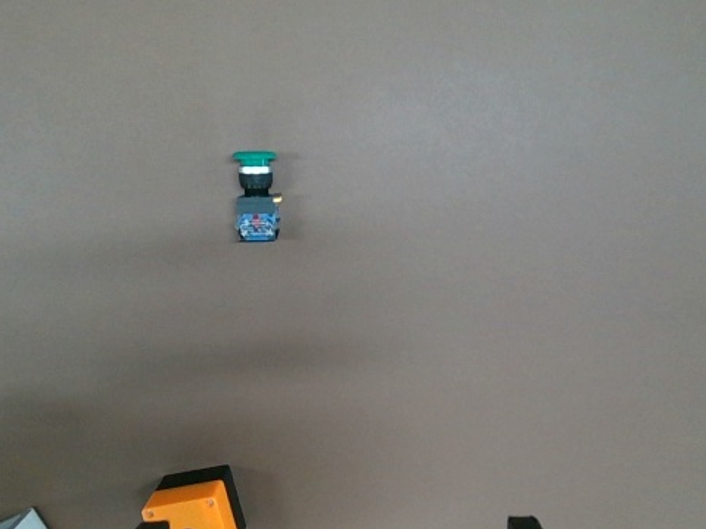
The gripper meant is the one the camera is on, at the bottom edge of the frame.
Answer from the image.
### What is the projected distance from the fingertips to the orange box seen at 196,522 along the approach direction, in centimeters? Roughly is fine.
about 36cm

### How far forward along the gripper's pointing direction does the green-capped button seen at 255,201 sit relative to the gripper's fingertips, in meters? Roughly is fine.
about 0.36m

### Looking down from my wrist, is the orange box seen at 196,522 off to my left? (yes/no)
yes

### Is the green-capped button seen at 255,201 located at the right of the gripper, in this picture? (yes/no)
no

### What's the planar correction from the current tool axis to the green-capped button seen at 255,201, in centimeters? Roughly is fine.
9cm to the left, then 12cm up

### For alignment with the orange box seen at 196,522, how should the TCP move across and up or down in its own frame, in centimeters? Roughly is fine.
16cm to the left, then 17cm down

